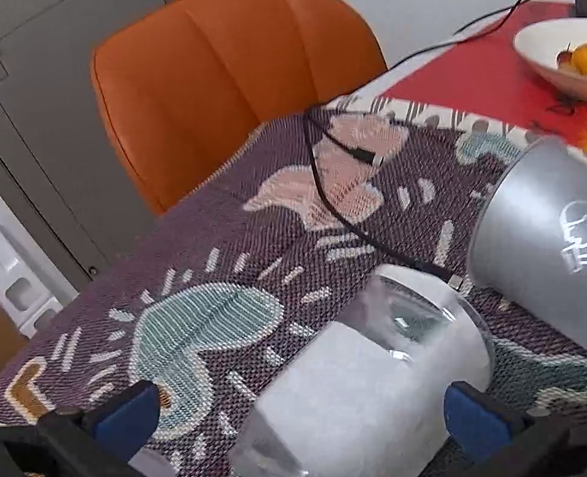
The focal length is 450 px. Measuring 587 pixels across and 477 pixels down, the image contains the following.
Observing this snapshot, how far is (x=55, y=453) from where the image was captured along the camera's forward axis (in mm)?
74

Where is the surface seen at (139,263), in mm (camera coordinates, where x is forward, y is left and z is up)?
(358, 129, -19)

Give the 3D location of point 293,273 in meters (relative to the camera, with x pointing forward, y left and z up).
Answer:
(0.280, 0.000, -0.022)

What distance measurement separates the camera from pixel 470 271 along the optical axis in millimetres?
201

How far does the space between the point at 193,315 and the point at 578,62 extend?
1.350ft

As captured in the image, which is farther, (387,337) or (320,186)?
(320,186)

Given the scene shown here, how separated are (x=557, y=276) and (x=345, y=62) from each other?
0.612 metres

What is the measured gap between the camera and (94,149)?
55.45 inches

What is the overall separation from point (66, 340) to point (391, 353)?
0.887 feet

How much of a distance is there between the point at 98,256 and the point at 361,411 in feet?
5.150

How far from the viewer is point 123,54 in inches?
21.62

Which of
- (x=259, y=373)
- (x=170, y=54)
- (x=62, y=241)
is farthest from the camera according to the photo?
(x=62, y=241)

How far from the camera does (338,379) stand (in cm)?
14.7

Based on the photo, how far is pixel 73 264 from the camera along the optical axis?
57.93 inches

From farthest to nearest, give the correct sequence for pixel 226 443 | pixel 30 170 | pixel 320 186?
pixel 30 170
pixel 320 186
pixel 226 443

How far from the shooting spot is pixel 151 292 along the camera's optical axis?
1.049 feet

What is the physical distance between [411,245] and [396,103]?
19.1 centimetres

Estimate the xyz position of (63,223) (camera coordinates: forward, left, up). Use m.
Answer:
(1.402, 0.792, 0.065)

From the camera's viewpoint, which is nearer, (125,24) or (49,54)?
(49,54)

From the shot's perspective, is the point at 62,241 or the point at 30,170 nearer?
the point at 30,170

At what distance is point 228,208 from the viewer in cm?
36.1

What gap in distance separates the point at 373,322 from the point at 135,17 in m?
1.553

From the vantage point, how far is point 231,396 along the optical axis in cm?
22.9
